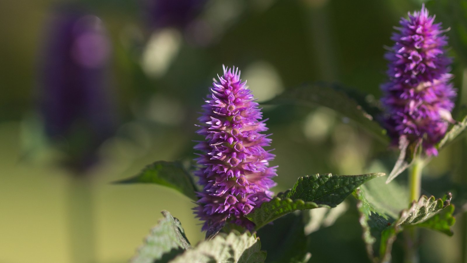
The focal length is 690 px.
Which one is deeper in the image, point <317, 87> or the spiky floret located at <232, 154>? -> point <317, 87>
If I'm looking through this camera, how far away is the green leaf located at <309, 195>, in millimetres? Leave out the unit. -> 224
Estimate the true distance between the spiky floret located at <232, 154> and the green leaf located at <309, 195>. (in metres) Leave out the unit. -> 0.029
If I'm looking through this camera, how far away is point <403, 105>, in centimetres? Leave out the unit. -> 25.2
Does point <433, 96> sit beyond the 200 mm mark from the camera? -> yes
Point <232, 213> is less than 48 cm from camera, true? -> yes
